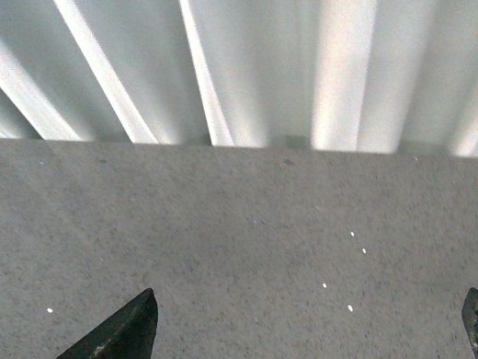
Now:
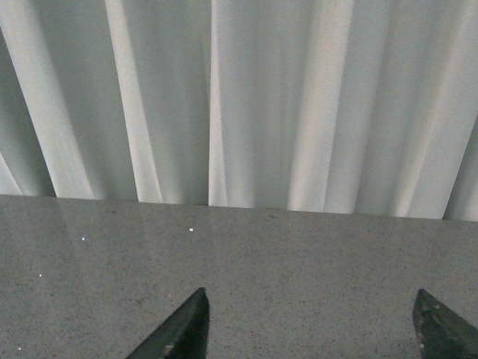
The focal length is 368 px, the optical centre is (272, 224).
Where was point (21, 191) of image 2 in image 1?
[4, 135]
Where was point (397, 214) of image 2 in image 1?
[458, 150]
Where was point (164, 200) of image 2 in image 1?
[157, 141]
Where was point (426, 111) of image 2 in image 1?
out of view
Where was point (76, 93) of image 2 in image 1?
[6, 14]
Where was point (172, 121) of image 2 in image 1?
[141, 44]
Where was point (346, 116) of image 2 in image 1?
[388, 25]
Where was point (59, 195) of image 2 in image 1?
[44, 137]
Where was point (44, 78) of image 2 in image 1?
out of view
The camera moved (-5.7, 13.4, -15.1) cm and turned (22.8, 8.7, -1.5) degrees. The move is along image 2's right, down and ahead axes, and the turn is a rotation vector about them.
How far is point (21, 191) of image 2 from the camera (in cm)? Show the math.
In image 1: (4, 135)
Lens distortion: small
Without the rotation = (4, 135) rotated by (-22.8, -8.7, 1.5) degrees = (-85, 273)
Parallax in x = -85 - 21 = -106 px
Pixels from centre = -85 - 272 = -357 px
Depth = (focal length * move right - pixels from centre * move ahead) / parallax = (368 * (-5.7) - (-357) * (-15.1)) / (-106) = (-2097.6 - 5390.7) / (-106) = -7488.3 / (-106) = 70.6 cm
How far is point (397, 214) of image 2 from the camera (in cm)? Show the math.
In image 1: (458, 150)
Lens distortion: small
Without the rotation = (458, 150) rotated by (-22.8, -8.7, 1.5) degrees = (392, 303)
Parallax in y = 303 - 214 = 89 px
Pixels from centre = 303 - 224 = 79 px
Depth = (focal length * move down - pixels from centre * move ahead) / parallax = (368 * 13.4 - 79 * (-15.1)) / 89 = (4931.2 - (-1192.9)) / 89 = 6124.1 / 89 = 68.8 cm
